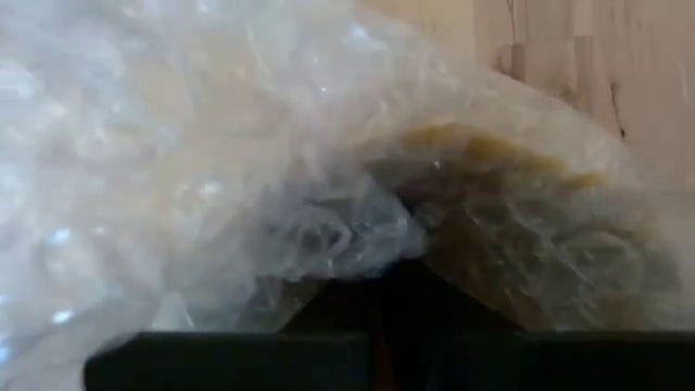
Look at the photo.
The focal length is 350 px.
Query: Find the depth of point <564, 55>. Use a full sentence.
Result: The camera sees point <564, 55> at a depth of 128 millimetres.
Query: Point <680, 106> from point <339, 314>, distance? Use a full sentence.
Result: Point <339, 314> lies at a distance from point <680, 106> of about 149 millimetres.
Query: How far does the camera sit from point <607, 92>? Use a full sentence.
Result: The image puts point <607, 92> at a depth of 128 millimetres.
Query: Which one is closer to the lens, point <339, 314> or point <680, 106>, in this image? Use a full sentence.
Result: Of point <339, 314> and point <680, 106>, nearest the camera position is point <339, 314>.
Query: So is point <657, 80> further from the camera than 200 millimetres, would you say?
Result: no
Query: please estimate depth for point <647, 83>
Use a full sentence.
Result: The camera is separated from point <647, 83> by 127 millimetres.
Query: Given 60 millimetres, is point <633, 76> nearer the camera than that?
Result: no
